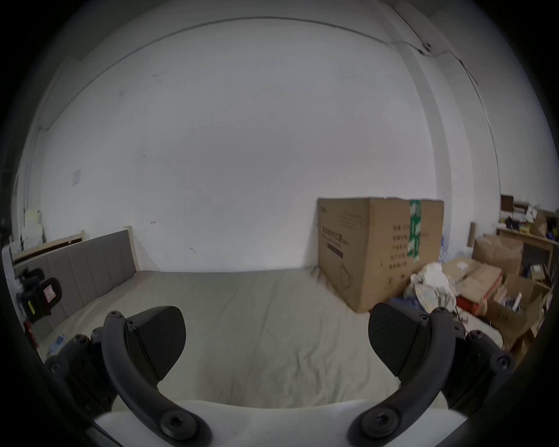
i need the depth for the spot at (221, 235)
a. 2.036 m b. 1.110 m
b
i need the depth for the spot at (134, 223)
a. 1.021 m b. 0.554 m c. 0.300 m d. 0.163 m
a
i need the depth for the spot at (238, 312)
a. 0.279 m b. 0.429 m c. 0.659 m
c
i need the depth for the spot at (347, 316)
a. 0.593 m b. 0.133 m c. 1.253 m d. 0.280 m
a
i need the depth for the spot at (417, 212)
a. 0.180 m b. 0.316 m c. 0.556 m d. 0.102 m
c
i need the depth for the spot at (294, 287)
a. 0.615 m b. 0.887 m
b
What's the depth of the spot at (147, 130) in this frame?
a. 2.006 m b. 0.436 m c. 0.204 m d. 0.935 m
d
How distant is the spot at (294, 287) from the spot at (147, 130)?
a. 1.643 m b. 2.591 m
a
